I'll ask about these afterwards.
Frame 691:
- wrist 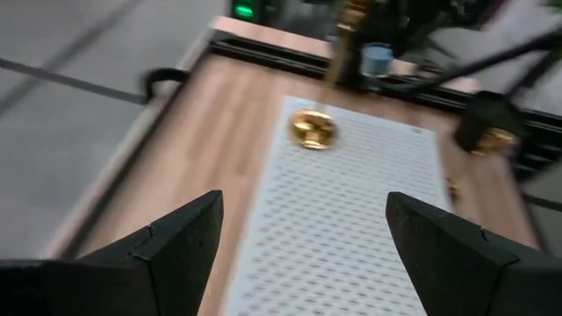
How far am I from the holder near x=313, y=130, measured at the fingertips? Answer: 0.276 metres
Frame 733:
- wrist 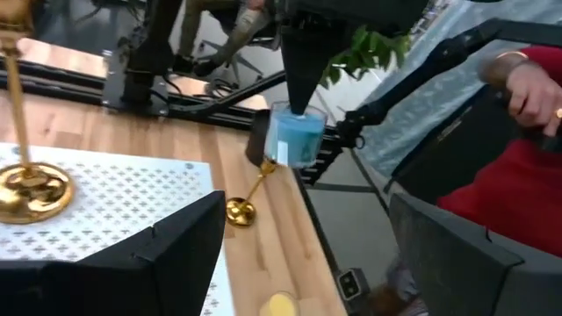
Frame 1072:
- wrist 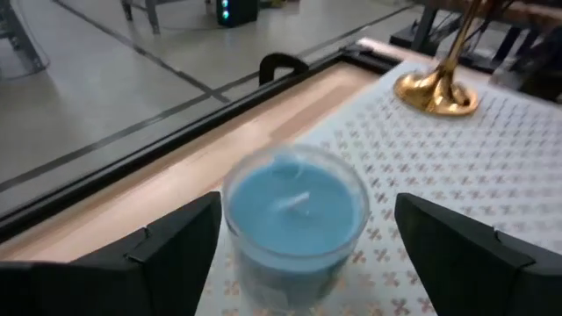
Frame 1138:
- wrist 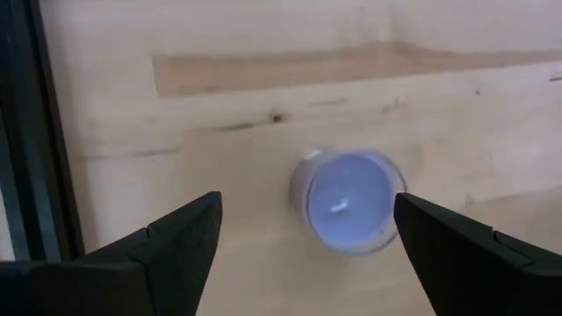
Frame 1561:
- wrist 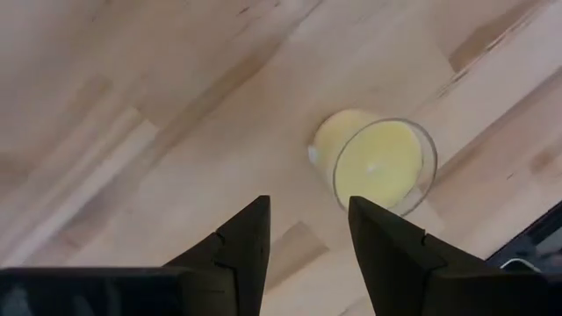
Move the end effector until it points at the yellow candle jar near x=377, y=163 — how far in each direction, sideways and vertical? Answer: Right by 0.034 metres / up by 0.009 metres
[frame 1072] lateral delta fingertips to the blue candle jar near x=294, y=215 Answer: Left by 0.006 metres
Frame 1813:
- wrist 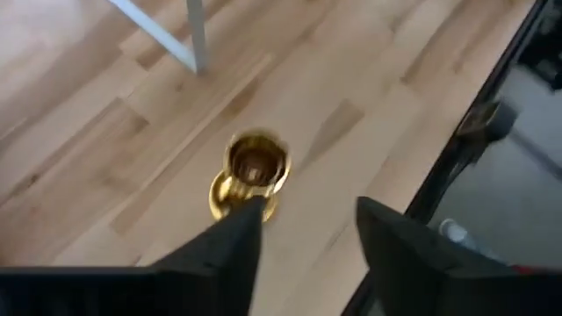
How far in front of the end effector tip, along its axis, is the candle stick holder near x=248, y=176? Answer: 0.168 metres
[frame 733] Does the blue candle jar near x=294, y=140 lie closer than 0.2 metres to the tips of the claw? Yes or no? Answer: Yes
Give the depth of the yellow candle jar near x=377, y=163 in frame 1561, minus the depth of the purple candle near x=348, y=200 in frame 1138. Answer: -0.040 metres
